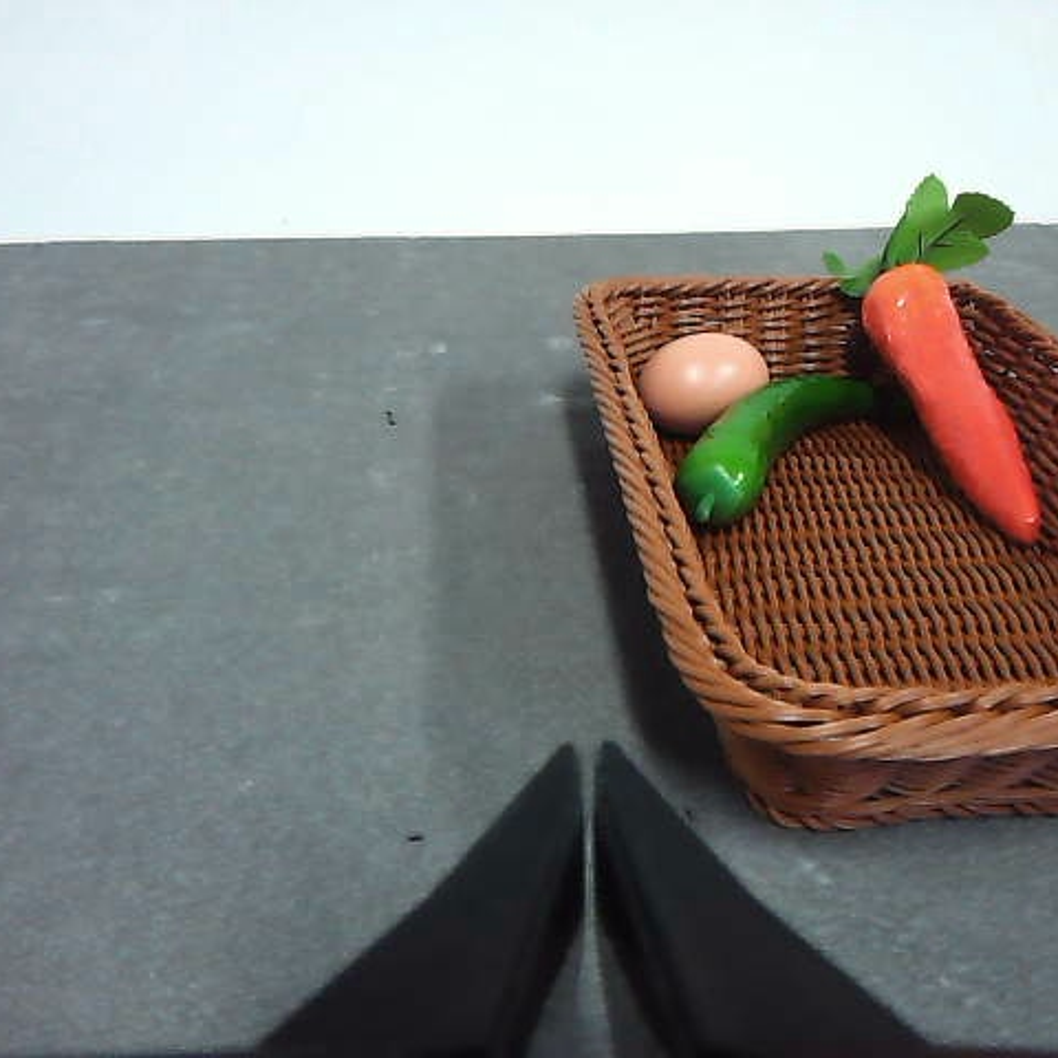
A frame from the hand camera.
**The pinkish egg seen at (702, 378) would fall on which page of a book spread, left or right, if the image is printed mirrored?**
Left

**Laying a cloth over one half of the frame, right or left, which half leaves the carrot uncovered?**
Left

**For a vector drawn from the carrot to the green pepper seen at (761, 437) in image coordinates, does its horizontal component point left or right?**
Left

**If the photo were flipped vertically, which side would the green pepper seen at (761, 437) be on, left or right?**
Right

